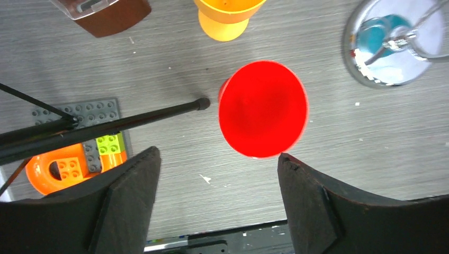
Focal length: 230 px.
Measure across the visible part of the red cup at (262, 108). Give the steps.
Real span ≈ 8.6 cm
Edge pixels: (251, 63), (274, 155)
Apparent span = √((274 - 251)² + (155 - 63)²) = 95 px
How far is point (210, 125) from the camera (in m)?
0.369
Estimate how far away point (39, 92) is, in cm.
34.5
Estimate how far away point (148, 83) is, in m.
0.351
